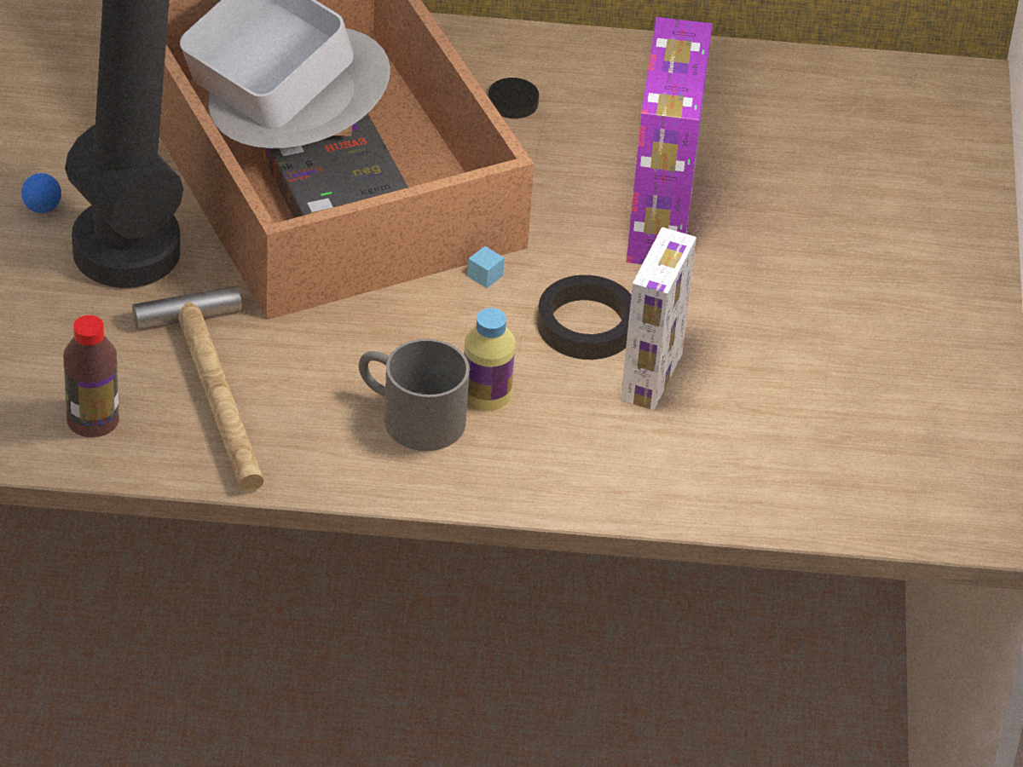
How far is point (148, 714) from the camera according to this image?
14.460 ft

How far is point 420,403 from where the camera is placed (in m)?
3.456

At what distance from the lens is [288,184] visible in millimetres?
3730

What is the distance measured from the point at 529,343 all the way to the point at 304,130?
344 mm

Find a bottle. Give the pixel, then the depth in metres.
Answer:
(90, 379), 3.436 metres

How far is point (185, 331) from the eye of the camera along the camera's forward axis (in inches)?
141.04

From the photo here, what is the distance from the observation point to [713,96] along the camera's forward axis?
12.865 ft

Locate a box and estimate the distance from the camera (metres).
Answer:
(657, 318), 3.472 metres

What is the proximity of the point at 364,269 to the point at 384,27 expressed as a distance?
398mm

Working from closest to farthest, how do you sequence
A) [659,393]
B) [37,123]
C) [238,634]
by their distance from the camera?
[659,393] < [37,123] < [238,634]

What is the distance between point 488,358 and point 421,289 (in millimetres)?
203

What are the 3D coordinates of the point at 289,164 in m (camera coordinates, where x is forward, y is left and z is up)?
(3.752, 0.239, 0.235)

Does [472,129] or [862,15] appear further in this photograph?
[862,15]

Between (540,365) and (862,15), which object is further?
(862,15)

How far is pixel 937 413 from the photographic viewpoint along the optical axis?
3.580 m

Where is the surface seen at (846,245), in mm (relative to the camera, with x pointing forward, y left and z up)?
(3756, -361, 149)

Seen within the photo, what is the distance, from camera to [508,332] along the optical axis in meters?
3.507

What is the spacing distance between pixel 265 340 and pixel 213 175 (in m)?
0.194

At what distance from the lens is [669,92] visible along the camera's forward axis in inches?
141.54
